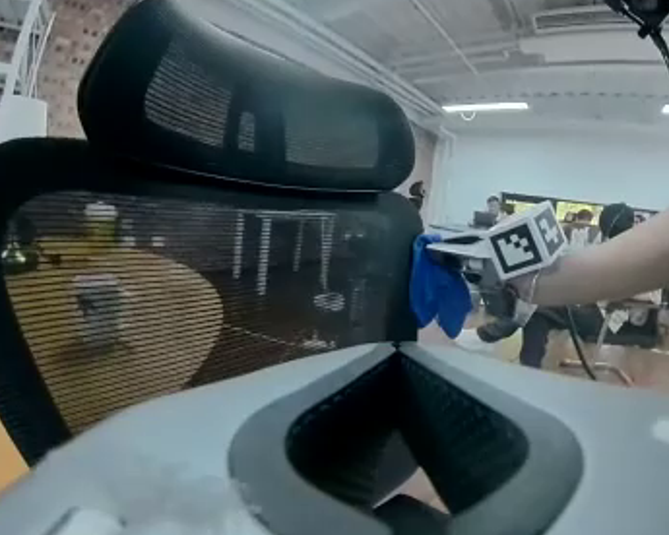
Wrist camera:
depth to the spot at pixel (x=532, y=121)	314.8 cm
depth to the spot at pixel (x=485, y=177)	397.9 cm
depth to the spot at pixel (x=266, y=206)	28.7 cm
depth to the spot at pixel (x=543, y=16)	137.7 cm
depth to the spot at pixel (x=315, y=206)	32.7 cm
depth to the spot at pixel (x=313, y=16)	214.9 cm
